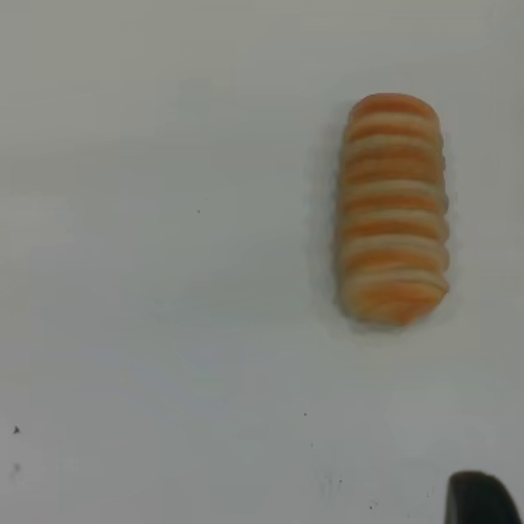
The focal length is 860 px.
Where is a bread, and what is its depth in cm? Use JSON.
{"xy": [392, 203], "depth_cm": 49.3}
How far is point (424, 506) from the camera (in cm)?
46.5
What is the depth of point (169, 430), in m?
0.472
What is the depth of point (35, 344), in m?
0.486
